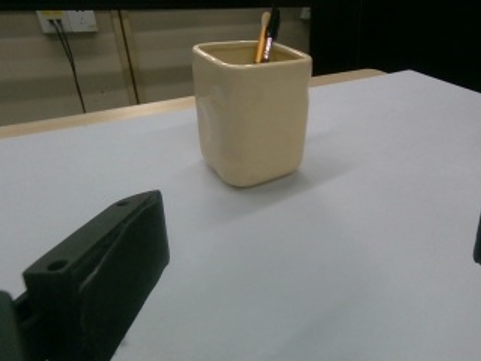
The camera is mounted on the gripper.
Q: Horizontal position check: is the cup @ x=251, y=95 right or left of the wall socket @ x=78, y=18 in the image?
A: right
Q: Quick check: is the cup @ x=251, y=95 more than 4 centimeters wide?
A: yes
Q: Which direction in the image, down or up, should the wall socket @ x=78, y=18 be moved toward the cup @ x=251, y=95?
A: down
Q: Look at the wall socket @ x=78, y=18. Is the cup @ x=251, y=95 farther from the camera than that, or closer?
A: closer
